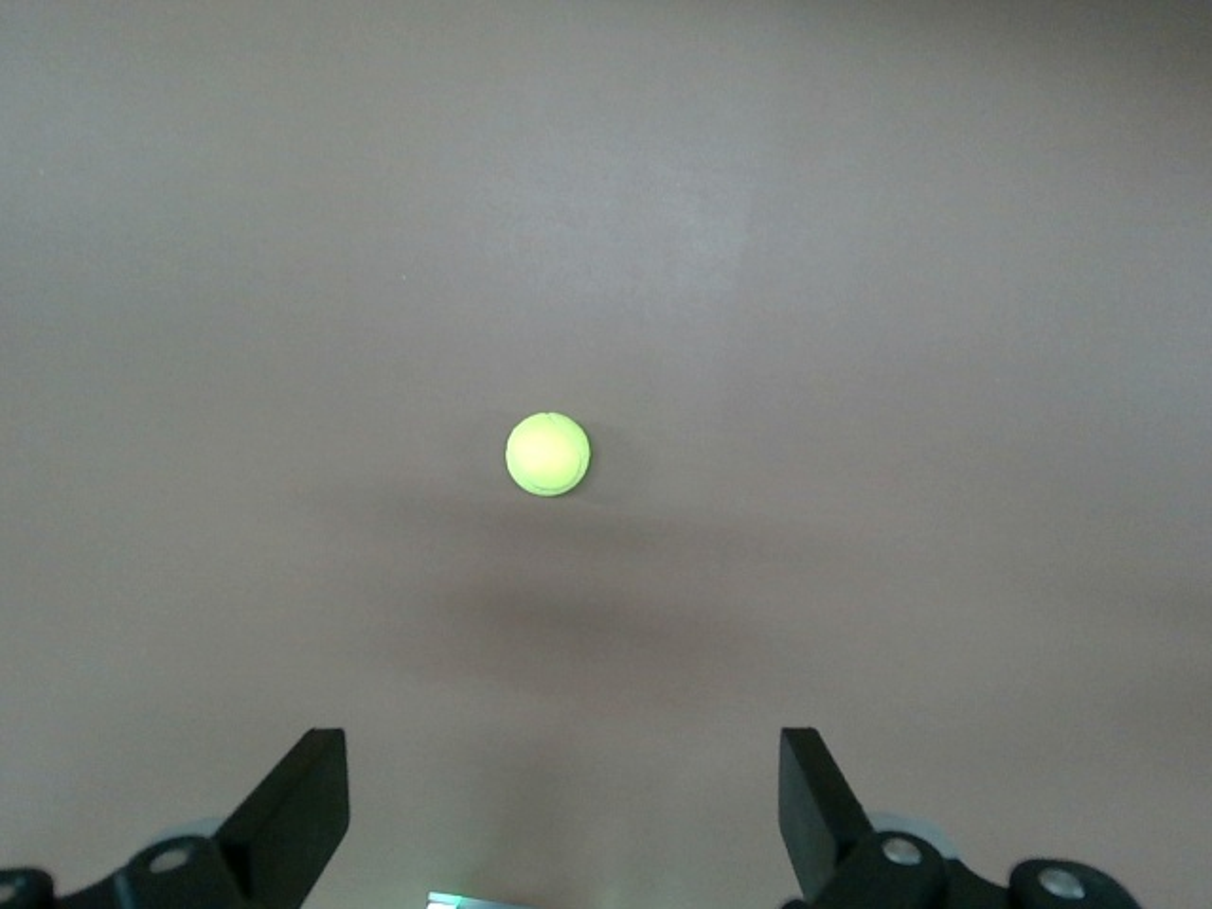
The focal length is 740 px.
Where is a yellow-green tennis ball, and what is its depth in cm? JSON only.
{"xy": [550, 445], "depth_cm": 56.2}
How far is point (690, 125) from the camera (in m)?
0.570
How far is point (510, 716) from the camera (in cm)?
65.6
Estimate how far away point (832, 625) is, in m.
0.631
